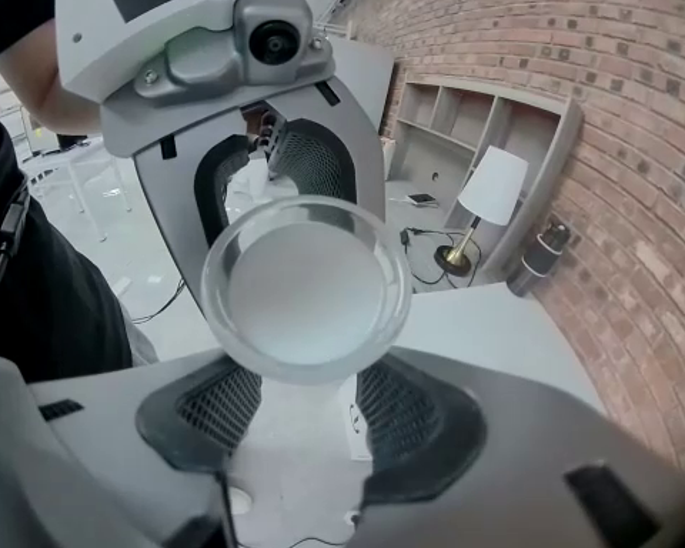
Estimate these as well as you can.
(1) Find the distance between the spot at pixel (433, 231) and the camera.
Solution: 832 mm
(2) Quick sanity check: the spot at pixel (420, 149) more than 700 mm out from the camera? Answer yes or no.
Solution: yes
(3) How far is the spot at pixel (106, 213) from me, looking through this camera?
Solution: 1394 mm
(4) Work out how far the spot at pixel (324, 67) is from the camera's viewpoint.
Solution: 69 mm
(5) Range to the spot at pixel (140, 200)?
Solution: 1651 mm
